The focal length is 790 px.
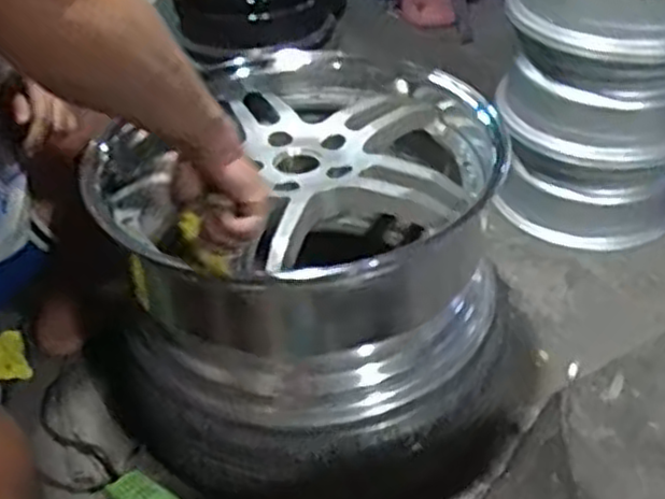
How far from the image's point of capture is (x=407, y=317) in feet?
2.83

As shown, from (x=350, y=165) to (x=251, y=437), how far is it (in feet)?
1.11

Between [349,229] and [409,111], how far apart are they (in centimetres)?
23.7

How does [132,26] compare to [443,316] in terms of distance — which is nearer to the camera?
[132,26]

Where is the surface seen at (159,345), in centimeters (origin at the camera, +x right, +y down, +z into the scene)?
(-20.4, 11.4, 94.4)

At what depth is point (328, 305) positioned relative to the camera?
0.87 meters

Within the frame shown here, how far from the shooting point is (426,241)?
816 millimetres

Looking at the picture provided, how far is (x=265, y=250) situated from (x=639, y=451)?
1.871 ft

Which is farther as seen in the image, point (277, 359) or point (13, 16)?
point (277, 359)

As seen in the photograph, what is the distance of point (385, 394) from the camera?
0.90 meters

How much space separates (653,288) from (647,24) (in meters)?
0.41

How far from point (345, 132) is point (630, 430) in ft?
1.79

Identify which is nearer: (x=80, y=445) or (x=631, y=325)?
(x=80, y=445)

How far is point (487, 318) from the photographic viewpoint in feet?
3.22

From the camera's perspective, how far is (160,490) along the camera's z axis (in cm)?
94.2

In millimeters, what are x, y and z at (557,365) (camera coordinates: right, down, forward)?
(325, 167, 1128)

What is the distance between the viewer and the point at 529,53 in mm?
1250

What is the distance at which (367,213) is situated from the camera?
3.891ft

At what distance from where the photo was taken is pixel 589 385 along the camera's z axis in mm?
1098

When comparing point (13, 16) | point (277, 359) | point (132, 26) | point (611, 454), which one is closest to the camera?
point (13, 16)

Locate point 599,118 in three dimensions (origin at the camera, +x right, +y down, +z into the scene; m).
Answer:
(0.429, -0.209, 1.269)

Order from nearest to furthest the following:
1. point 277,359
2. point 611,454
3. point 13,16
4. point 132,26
1. point 13,16
2. point 132,26
3. point 277,359
4. point 611,454

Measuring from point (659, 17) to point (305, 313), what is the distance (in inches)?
27.97
